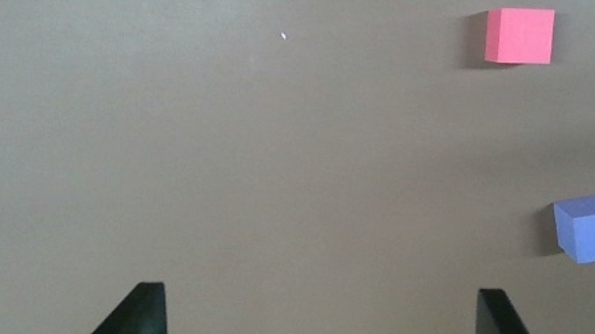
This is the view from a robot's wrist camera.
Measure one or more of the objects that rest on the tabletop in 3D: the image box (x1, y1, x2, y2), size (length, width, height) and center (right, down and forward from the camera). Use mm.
light pink cube: [484, 8, 555, 64]; [69, 61, 60]; [248, -150, 578] mm

